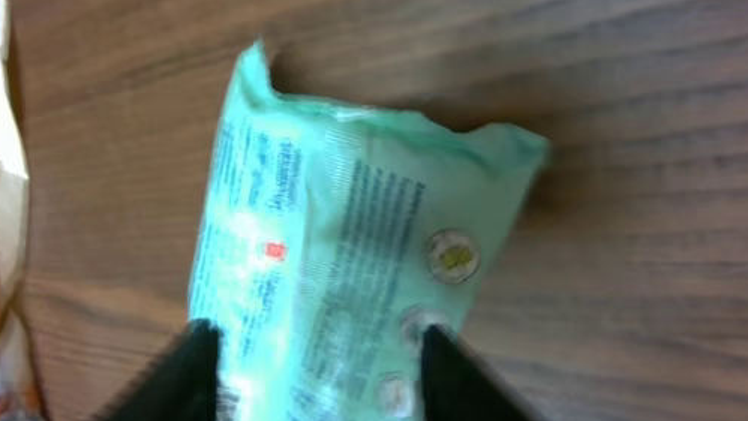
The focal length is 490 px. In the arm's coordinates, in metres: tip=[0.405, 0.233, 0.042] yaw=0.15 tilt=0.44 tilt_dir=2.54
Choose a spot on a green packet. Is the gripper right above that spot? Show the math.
Green packet: at (362, 206)
Spot straight below the gripper: (374, 286)
Gap right in the picture ~ -0.004 m
Gap up in the picture ~ 0.021 m
Picture right, in the arm's axes = (cos(yaw), sin(yaw)) = (cos(0.15), sin(0.15)) = (0.989, 0.149)
Picture up, in the arm's axes = (-sin(yaw), cos(yaw)) = (-0.149, 0.989)
Move = gap right * picture right + gap up * picture up = -0.004 * (0.989, 0.149) + 0.021 * (-0.149, 0.989) = (-0.007, 0.020) m
Target = tip + move = (0.405, 0.233) + (-0.007, 0.020) = (0.398, 0.253) m
Distance to move = sqrt((-0.007)**2 + 0.020**2) = 0.021 m
Lined up (within 0.02 m)? 0.021 >= 0.02, so no
